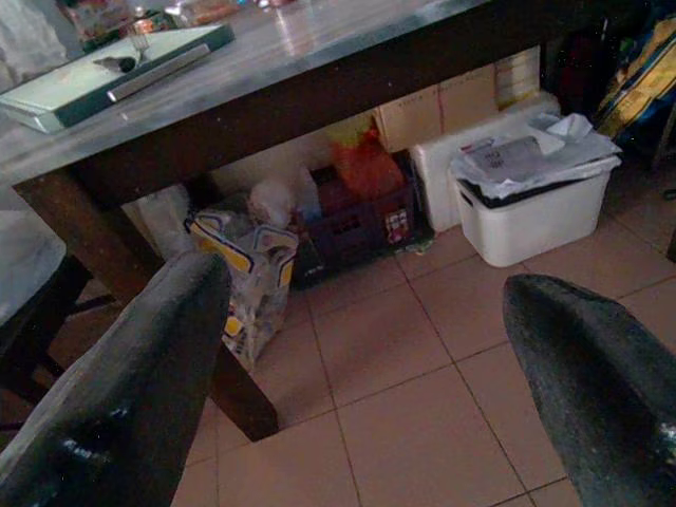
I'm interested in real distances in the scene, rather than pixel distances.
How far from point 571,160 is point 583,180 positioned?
0.053 meters

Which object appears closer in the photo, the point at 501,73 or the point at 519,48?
the point at 519,48

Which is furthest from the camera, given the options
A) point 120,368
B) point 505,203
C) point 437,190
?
point 437,190

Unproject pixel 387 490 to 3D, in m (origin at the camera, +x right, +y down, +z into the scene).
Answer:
(0.085, 0.436, 0.785)

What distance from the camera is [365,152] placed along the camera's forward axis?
109.1 cm

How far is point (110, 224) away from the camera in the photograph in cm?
54.1

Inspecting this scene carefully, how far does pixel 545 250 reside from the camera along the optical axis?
105.6cm

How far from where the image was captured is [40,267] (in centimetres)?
81.5

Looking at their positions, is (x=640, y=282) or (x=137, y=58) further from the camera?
(x=640, y=282)

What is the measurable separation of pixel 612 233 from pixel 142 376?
3.973ft

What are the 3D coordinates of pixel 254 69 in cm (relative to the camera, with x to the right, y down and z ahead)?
(-9.3, -19.8, 45.4)

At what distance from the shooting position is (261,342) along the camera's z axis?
3.511ft

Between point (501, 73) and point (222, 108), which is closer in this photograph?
point (222, 108)

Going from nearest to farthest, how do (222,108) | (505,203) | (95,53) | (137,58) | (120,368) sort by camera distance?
(120,368)
(222,108)
(137,58)
(95,53)
(505,203)

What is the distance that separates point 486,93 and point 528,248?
0.390 metres

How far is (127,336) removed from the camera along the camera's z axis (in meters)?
0.066

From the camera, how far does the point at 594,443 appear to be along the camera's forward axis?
69 millimetres

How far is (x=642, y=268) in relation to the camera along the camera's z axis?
95.4 centimetres

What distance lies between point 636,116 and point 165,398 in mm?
1213

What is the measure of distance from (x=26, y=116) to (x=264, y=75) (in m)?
0.317

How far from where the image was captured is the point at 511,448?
0.776 metres

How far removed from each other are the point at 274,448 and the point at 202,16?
2.867 ft

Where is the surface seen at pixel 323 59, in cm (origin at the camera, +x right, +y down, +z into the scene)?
(-1.8, -20.4, 44.5)
